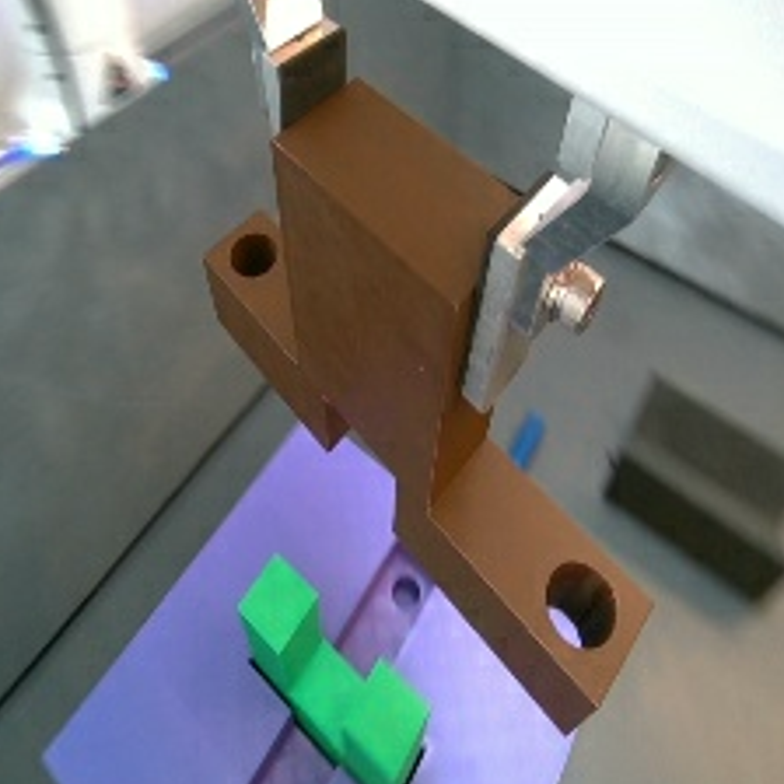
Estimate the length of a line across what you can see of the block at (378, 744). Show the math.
Physical span ~ 5.1 cm
Endpoints: (360, 781), (409, 684)
Apparent span = sqrt((409 - 360)**2 + (781 - 684)**2) = 109 px
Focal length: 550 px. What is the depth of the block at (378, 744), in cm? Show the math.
Depth = focal length * physical span / apparent span = 550 * 5.1 / 109 = 25.7 cm
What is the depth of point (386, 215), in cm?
13.3
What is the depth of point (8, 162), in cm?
60.1
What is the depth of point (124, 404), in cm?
41.4
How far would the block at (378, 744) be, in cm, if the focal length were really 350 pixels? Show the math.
Depth = focal length * physical span / apparent span = 350 * 5.1 / 109 = 16.4 cm
